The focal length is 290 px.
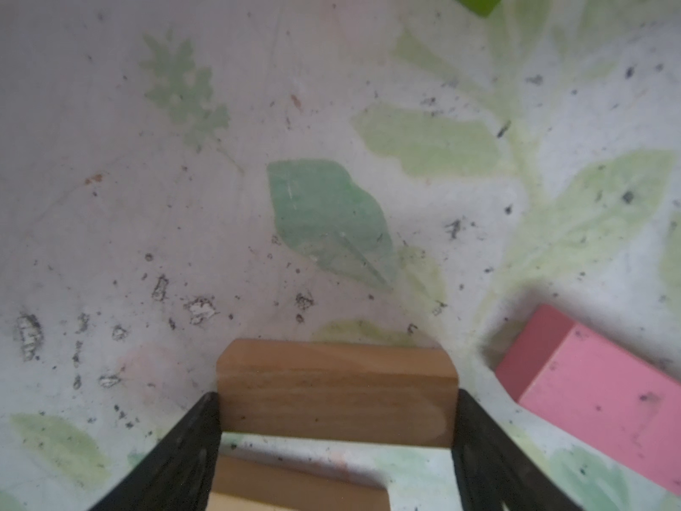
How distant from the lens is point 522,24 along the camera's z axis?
82 millimetres

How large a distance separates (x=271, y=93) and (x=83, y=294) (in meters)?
0.096

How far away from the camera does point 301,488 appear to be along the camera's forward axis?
10.8cm

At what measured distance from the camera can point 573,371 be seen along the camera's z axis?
0.085 m

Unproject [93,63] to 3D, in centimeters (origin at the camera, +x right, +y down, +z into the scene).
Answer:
(-7.9, -5.8, 8.9)

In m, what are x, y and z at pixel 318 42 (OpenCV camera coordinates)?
(-0.007, -0.060, 0.085)

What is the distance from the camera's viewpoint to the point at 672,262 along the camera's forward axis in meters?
0.092

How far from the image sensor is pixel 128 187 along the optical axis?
0.314ft

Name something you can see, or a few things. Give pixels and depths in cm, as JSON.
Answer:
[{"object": "tan bar", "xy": [336, 376], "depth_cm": 9.0}]

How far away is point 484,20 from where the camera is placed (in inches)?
3.21

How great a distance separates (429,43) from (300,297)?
0.277 ft

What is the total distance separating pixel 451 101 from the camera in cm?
8.6

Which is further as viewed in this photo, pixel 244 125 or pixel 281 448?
pixel 281 448

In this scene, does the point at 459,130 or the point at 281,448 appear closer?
the point at 459,130

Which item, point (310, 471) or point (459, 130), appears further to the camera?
point (310, 471)

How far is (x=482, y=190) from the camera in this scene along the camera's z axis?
0.091m

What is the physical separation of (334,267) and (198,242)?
0.156 ft

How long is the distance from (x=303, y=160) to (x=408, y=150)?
0.110 ft
